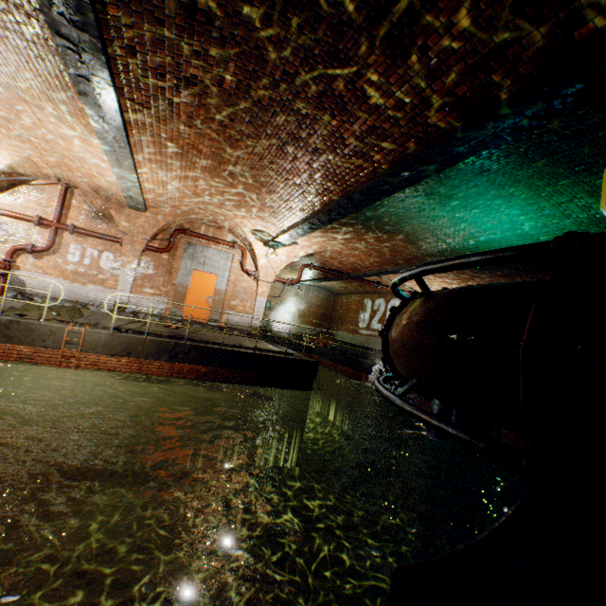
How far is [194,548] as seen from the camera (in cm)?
831

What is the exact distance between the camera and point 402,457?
13.8 metres

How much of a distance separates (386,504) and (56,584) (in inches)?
409

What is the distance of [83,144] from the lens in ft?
23.3

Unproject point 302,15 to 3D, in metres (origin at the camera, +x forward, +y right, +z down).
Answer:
(3.39, -0.01, -3.22)

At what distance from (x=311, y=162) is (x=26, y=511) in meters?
11.4

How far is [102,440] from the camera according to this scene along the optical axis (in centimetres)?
956

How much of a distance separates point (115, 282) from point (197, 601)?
1012 cm

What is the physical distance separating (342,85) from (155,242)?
10224 mm

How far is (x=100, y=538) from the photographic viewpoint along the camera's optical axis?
7910 mm

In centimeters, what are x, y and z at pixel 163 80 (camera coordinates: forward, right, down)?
(455, -210, -333)

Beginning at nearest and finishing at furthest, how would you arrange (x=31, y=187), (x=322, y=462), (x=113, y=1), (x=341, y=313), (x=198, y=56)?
(x=113, y=1)
(x=198, y=56)
(x=31, y=187)
(x=322, y=462)
(x=341, y=313)

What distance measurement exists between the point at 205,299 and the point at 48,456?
6994 millimetres

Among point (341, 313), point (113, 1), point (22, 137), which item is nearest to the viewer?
point (113, 1)

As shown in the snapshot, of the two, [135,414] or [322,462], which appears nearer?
[135,414]

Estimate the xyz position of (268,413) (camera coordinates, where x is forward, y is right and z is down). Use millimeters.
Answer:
(11742, -1339, 4275)

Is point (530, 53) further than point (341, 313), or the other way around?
point (341, 313)

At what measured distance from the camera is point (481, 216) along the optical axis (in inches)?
290

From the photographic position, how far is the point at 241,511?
9.88 meters

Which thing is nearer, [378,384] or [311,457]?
[378,384]

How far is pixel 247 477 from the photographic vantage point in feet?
36.5

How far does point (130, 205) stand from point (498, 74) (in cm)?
1078

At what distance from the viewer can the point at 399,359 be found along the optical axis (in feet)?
9.20
